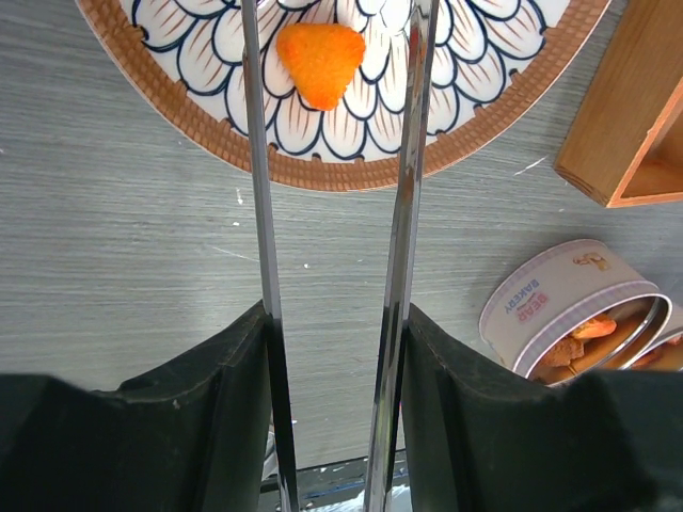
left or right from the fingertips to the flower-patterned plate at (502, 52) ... right
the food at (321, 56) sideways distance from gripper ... 7 millimetres left
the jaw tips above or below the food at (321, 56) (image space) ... below
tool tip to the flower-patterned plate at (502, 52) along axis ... 114 millimetres
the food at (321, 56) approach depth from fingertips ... 84 millimetres
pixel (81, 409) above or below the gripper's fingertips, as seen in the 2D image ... below
